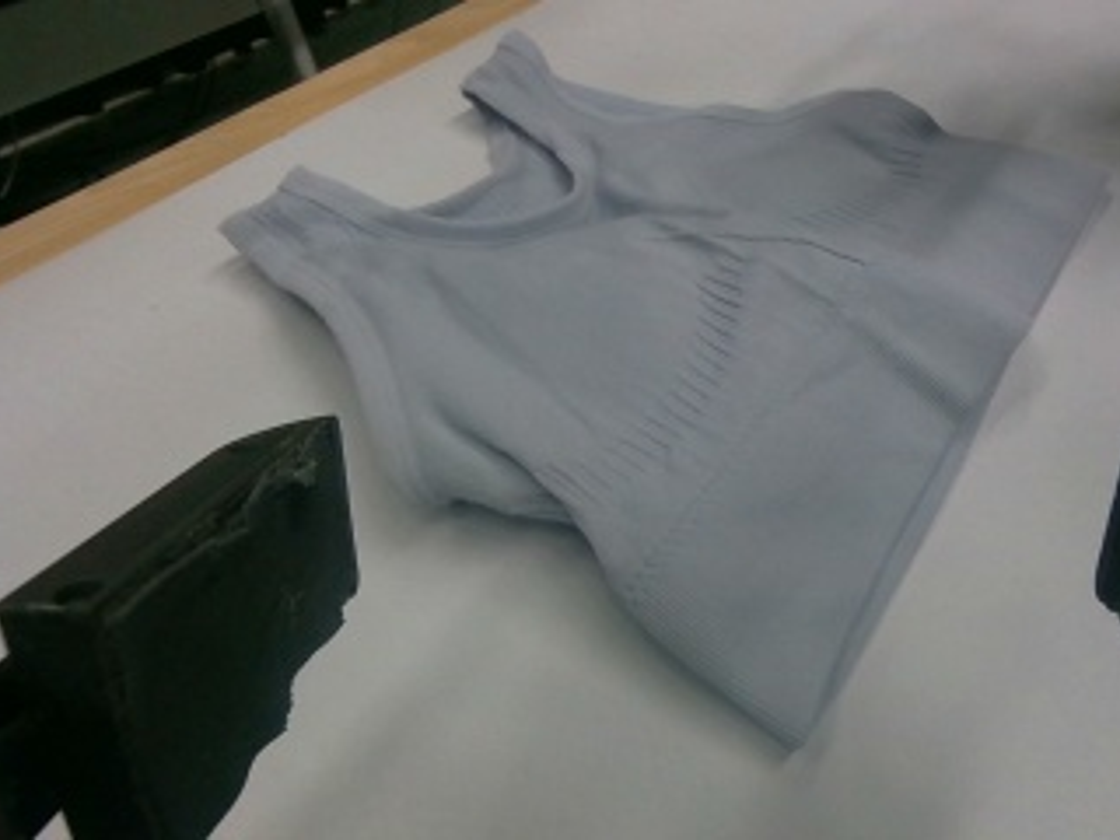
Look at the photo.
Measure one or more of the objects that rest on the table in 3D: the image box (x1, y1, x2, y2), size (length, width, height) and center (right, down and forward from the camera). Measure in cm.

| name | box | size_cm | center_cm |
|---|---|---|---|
| gray tank top | [224, 35, 1106, 746] | [30.3, 29.6, 4.1] | [3.3, -7.9, 31.4] |

